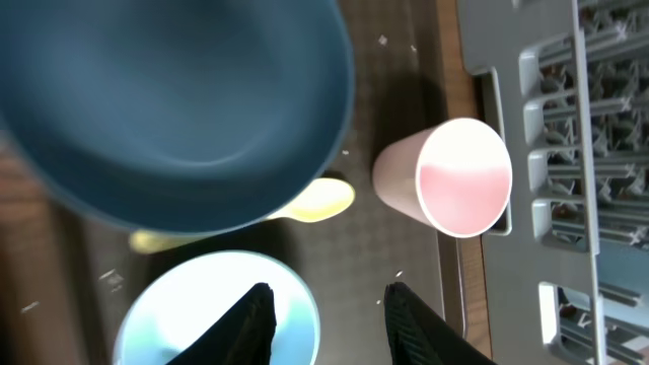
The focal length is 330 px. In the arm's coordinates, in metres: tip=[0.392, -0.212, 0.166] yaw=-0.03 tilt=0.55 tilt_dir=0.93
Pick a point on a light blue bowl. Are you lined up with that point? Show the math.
Light blue bowl: pixel (190, 297)
Where the gripper would land: (252, 223)
Gap right in the picture ≈ -0.044 m
Gap up in the picture ≈ -0.049 m
Picture right, in the arm's axes = (cos(yaw), sin(yaw)) = (cos(-0.03), sin(-0.03)) = (1.000, -0.030)
Picture up, in the arm's axes = (-sin(yaw), cos(yaw)) = (0.030, 1.000)
Move = gap right × picture right + gap up × picture up = -0.044 × (1.000, -0.030) + (-0.049) × (0.030, 1.000) = (-0.045, -0.048) m
Goal = tip + move = (0.392, -0.212) + (-0.045, -0.048) = (0.347, -0.260) m
Length of the move = √((-0.045)² + (-0.048)²) = 0.066 m
Lined up (within 0.02 m)? 0.066 ≥ 0.02, so no
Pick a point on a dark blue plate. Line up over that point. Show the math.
Dark blue plate: pixel (176, 99)
Where the gripper would land: (252, 223)
Gap right in the picture ≈ -0.053 m
Gap up in the picture ≈ 0.089 m
Picture right, in the arm's axes = (cos(yaw), sin(yaw)) = (cos(-0.03), sin(-0.03)) = (1.000, -0.030)
Picture up, in the arm's axes = (-sin(yaw), cos(yaw)) = (0.030, 1.000)
Move = gap right × picture right + gap up × picture up = -0.053 × (1.000, -0.030) + 0.089 × (0.030, 1.000) = (-0.050, 0.091) m
Goal = tip + move = (0.392, -0.212) + (-0.050, 0.091) = (0.342, -0.121) m
Length of the move = √((-0.050)² + 0.091²) = 0.104 m
Lined up to begin with (within 0.02 m)? 0.104 ≥ 0.02, so no
